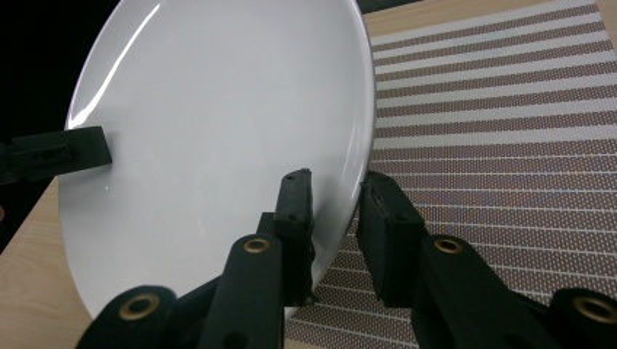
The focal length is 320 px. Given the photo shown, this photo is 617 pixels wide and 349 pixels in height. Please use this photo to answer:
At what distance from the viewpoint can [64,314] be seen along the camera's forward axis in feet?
0.989

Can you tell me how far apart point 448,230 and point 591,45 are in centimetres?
18.2

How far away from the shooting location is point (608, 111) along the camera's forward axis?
20.7 centimetres

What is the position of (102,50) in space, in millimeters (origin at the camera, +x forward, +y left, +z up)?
(200, 131, 79)

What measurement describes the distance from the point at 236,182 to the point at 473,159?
0.169 m

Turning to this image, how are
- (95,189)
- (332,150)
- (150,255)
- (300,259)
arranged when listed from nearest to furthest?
(300,259)
(332,150)
(150,255)
(95,189)

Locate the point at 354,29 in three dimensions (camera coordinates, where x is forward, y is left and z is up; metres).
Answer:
(0.104, -0.015, 0.048)

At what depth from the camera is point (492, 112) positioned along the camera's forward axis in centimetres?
23.9

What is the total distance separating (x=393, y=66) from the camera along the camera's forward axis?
30.5 centimetres

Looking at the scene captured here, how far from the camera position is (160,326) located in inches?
2.06

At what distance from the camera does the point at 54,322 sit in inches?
11.89

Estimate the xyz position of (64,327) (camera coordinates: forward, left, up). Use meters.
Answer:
(0.292, 0.226, -0.143)

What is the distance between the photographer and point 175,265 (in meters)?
0.161

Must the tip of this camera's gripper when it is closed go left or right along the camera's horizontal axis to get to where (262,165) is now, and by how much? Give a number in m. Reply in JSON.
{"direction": "left", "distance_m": 0.030}

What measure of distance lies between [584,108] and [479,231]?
0.377 feet

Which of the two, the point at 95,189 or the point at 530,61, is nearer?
the point at 95,189

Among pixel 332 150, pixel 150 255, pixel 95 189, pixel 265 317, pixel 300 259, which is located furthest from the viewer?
pixel 95 189

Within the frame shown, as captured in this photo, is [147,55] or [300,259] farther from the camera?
[147,55]

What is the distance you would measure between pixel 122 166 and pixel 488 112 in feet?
0.844

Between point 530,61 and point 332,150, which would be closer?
point 332,150

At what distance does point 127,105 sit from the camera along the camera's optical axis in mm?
196

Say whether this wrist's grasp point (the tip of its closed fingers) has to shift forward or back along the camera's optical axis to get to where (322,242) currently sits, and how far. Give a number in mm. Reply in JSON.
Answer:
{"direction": "back", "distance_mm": 21}

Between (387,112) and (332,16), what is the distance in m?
0.171

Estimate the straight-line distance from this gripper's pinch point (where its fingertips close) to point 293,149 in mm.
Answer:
30

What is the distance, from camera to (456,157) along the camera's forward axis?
23.1 centimetres

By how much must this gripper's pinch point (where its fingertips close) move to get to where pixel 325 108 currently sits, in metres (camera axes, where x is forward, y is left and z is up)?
(0.006, 0.002, 0.031)

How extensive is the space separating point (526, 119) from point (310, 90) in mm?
185
